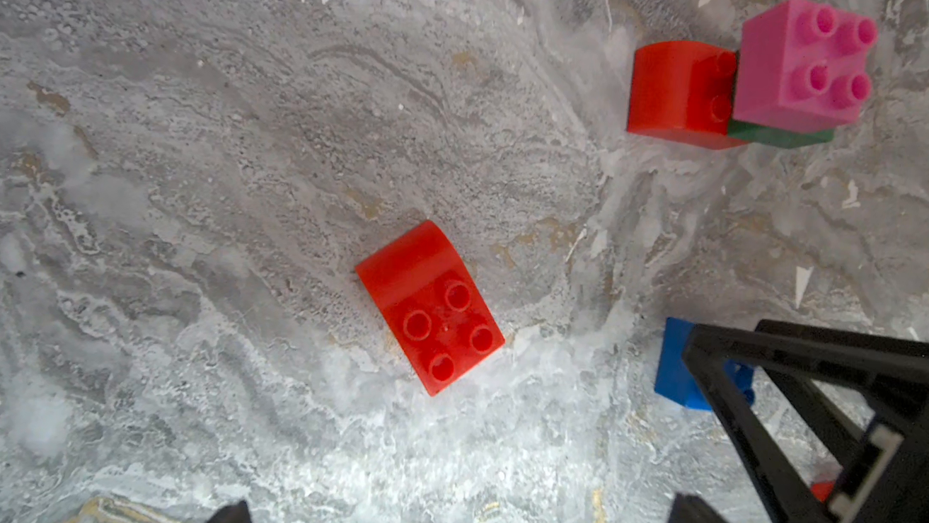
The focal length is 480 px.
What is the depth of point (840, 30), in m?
0.146
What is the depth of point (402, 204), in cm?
17.0
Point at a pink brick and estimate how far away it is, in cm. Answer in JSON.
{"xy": [806, 85], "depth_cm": 14.0}
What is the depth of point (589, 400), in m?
0.194
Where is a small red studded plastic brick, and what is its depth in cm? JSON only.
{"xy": [419, 283], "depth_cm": 15.5}
